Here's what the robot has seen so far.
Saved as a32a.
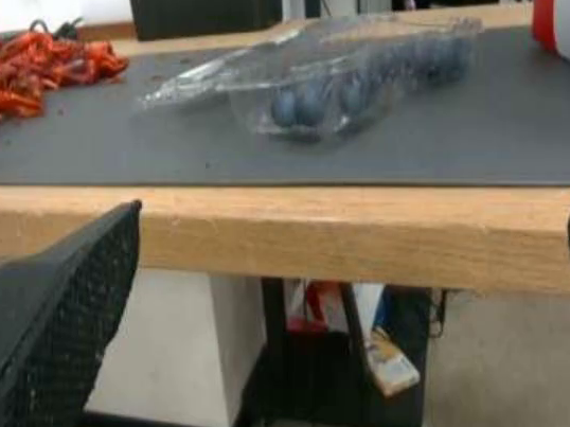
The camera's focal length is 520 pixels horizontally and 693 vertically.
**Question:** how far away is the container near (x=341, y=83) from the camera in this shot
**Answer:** 28.9 cm

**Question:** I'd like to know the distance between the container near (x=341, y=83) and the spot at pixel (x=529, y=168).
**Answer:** 11.1 cm

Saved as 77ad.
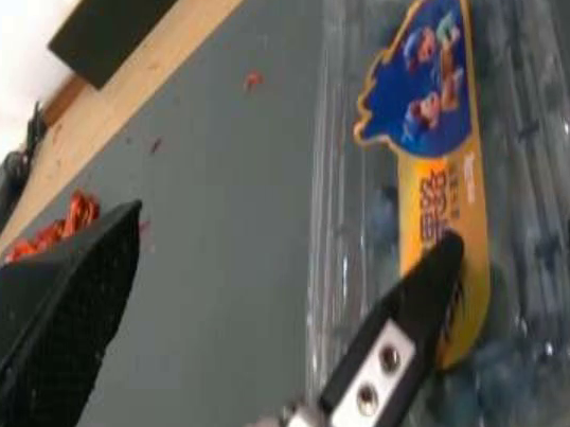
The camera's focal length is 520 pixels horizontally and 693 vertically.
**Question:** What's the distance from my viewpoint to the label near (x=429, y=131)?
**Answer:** 22.6 cm

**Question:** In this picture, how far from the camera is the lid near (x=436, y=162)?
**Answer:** 21.8 cm

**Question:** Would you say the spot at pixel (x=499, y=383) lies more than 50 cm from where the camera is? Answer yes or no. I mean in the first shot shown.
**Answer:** yes

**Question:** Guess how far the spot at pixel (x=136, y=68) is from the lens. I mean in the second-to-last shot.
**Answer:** 59.3 cm

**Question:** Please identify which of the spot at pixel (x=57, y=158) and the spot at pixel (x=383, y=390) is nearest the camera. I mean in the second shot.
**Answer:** the spot at pixel (x=383, y=390)

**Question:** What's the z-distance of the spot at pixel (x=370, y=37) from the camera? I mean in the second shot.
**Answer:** 30.3 cm

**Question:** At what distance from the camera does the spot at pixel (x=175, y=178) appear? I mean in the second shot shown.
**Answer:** 42.2 cm

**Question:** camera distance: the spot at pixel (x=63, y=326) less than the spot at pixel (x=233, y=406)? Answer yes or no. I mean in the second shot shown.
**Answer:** yes

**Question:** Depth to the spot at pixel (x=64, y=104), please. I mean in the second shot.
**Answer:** 82.6 cm

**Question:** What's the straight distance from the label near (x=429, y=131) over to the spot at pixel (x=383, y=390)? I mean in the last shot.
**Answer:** 10.9 cm

